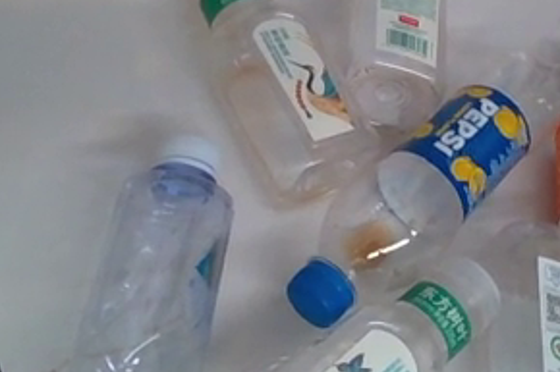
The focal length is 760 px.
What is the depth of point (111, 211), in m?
0.39
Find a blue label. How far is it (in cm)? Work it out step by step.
Location: (476, 137)
Opposite edges: (439, 108), (504, 174)
Apparent span = √((504 − 439)² + (174 − 108)²) = 93 px
Actual span ≈ 5.2 cm
Depth = focal length × actual span ÷ apparent span = 760 × 5.2 ÷ 93 = 42.5 cm
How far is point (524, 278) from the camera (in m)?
0.40
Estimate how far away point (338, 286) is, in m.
0.36
